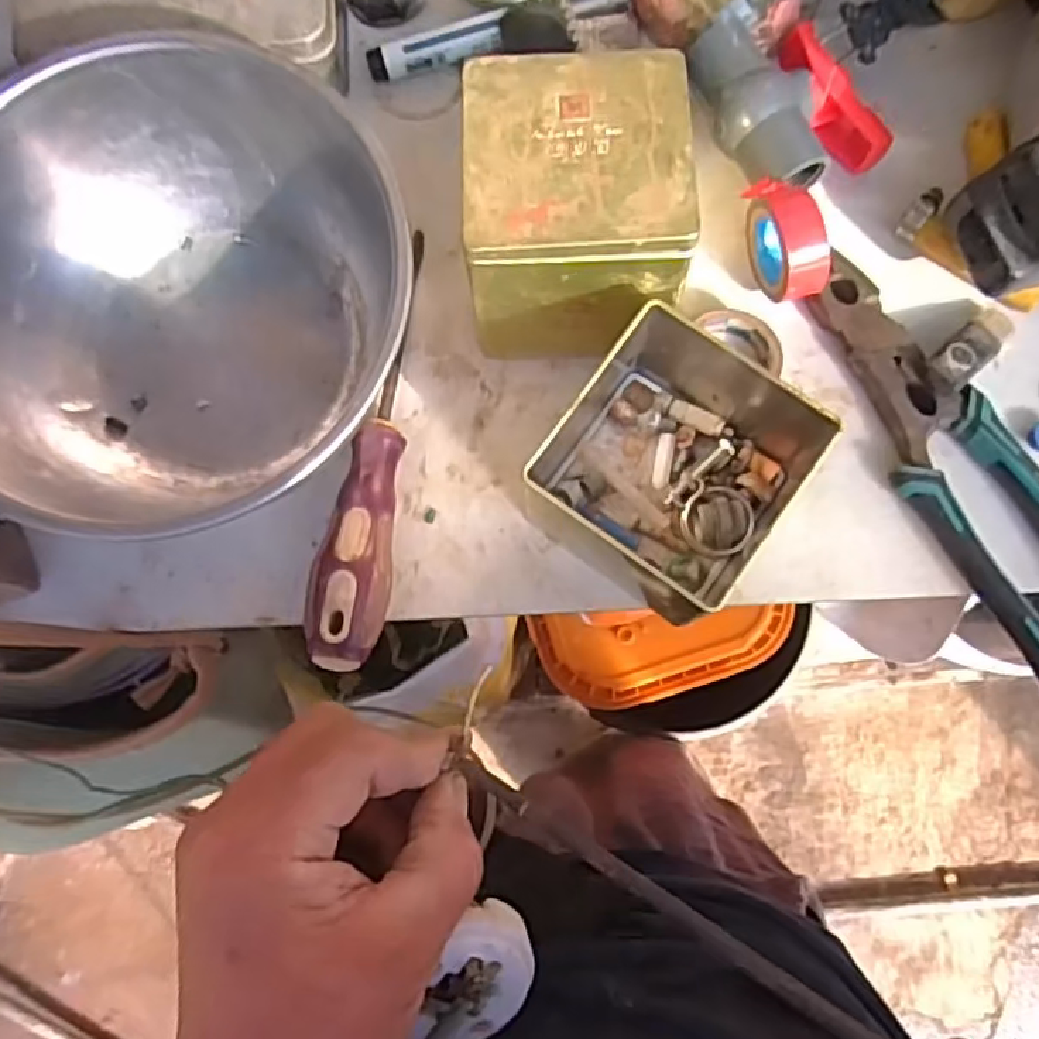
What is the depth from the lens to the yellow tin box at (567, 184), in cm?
34.3
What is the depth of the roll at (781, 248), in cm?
37.2
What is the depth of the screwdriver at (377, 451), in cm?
36.8
